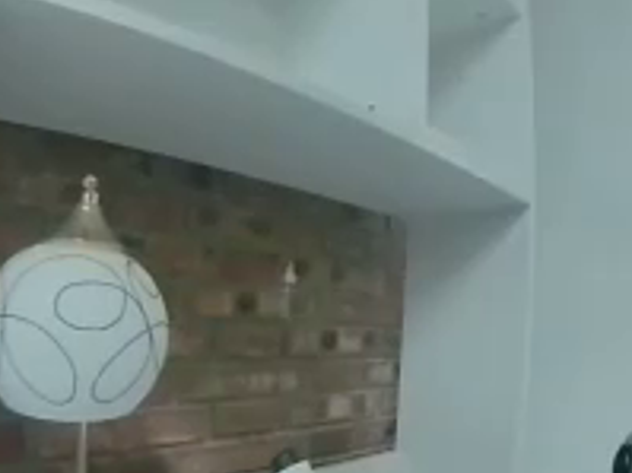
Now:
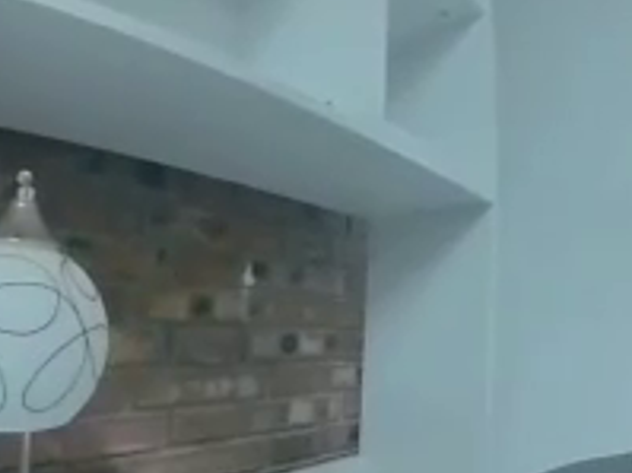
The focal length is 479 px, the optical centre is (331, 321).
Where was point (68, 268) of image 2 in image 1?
[132, 268]
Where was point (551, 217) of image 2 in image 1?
[587, 218]
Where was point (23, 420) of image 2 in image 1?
[90, 410]
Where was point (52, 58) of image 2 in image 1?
[111, 69]
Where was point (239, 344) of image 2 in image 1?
[281, 340]
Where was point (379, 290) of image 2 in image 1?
[417, 289]
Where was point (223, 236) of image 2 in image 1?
[268, 236]
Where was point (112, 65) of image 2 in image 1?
[169, 75]
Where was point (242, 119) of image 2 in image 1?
[290, 125]
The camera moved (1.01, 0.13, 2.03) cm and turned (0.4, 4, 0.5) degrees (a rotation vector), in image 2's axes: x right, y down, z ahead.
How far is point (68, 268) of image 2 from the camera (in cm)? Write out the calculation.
Match in image 1: (132, 268)
Lens distortion: too large to triangulate
Depth by eye ≈ 28.6 cm
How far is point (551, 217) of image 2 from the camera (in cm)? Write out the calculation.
Match in image 1: (587, 218)
Lens distortion: too large to triangulate
Depth by eye ≈ 64.4 cm
